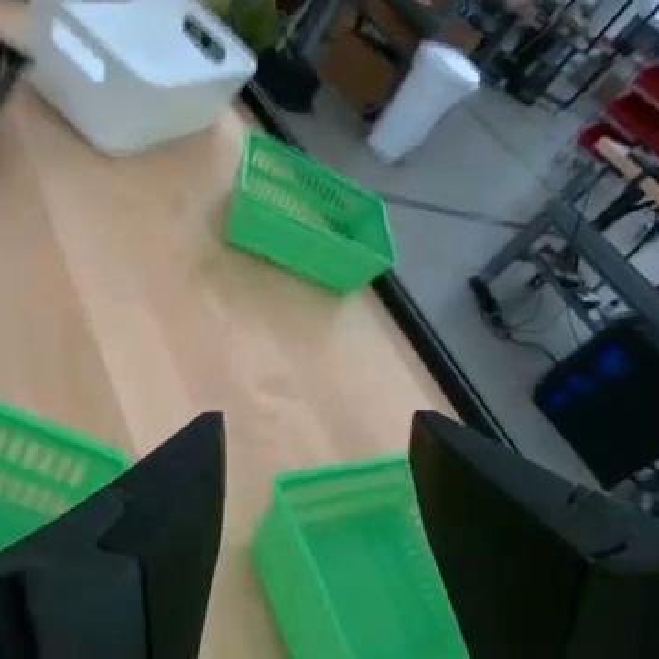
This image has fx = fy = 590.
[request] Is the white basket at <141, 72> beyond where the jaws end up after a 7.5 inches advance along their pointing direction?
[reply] Yes.
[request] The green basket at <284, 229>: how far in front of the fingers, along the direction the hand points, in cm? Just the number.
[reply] 38.4
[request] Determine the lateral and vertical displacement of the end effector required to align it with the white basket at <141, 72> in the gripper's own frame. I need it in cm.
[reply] 10.1 left / 8.3 up
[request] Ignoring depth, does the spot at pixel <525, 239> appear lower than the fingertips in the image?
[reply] No.
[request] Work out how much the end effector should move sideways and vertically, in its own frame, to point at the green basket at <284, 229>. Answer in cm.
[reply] 0.7 right / 3.6 down
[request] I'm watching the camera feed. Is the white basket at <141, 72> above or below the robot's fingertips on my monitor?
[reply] Above.
